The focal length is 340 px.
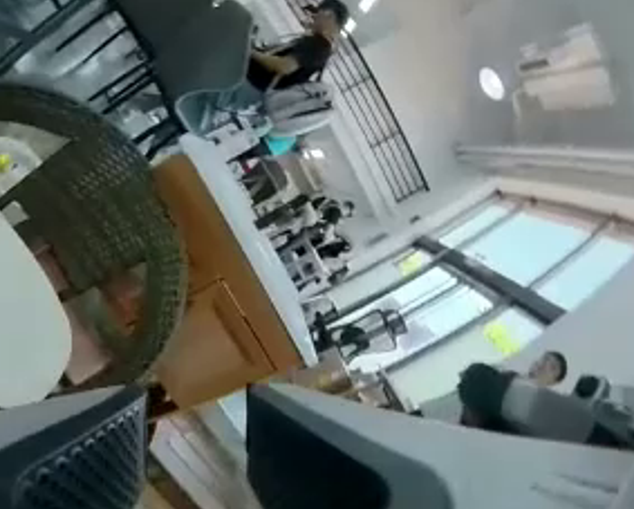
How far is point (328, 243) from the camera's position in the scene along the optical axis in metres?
5.809

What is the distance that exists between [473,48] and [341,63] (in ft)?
8.262

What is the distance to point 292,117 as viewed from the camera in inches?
66.73

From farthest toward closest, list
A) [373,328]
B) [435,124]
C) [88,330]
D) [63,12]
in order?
1. [435,124]
2. [373,328]
3. [63,12]
4. [88,330]

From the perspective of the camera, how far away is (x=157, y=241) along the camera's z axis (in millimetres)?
614

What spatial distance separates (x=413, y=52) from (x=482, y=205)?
3.042 m

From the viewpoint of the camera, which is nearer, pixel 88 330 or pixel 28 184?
pixel 28 184

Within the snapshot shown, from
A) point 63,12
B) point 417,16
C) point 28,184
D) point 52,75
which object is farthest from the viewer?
point 417,16

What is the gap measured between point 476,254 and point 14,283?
17.925 ft

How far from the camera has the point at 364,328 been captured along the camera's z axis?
3.411 meters

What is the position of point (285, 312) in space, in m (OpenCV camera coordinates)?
(-0.076, 0.149, 0.865)

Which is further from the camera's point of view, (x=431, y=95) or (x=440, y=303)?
(x=431, y=95)

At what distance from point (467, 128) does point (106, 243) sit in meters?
7.270

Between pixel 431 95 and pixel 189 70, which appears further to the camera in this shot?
pixel 431 95

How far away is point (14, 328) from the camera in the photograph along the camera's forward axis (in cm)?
39.2

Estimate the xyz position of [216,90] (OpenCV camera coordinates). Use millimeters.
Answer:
(-313, -548, 1009)

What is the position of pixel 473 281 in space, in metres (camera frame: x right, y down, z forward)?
(2.067, 0.365, 4.558)

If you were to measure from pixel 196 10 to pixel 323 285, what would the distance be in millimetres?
4873

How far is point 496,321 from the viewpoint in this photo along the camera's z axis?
3.885 meters

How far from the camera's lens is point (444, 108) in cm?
638.8

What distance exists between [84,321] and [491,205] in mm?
6556

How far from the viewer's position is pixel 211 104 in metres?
1.647

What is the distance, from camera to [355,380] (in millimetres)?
2899
